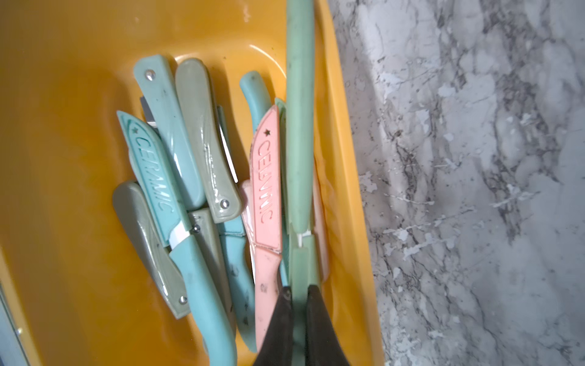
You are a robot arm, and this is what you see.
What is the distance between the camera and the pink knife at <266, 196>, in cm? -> It's about 12.5 cm away.
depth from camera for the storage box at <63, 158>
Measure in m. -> Somewhere near 0.114 m.
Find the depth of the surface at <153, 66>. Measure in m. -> Roughly 0.130 m.
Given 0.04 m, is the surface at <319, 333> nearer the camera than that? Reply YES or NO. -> NO
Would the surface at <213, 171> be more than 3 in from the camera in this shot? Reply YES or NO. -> YES
